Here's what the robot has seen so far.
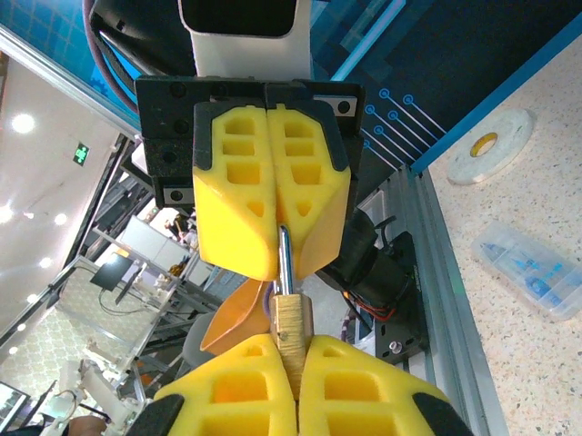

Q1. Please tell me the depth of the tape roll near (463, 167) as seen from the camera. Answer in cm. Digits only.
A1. 49.4

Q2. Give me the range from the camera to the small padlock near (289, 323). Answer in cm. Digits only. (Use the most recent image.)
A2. 8.3

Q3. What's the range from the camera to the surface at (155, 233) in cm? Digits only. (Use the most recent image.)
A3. 499.5

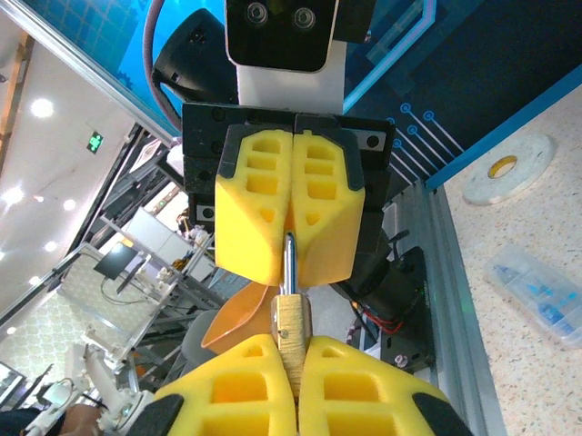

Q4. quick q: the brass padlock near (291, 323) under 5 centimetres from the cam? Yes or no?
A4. no

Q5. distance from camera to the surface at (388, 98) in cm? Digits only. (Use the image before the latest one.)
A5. 62.9

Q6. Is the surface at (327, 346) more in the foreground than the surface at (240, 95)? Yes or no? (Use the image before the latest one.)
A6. yes

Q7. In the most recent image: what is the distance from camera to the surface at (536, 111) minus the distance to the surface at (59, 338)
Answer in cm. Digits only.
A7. -281.8

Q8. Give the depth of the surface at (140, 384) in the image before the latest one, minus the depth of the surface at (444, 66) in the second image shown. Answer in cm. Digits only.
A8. 221.6

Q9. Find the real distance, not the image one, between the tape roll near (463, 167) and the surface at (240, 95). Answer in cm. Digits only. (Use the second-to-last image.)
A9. 43.7

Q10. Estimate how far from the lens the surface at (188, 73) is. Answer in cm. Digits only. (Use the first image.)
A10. 20.4

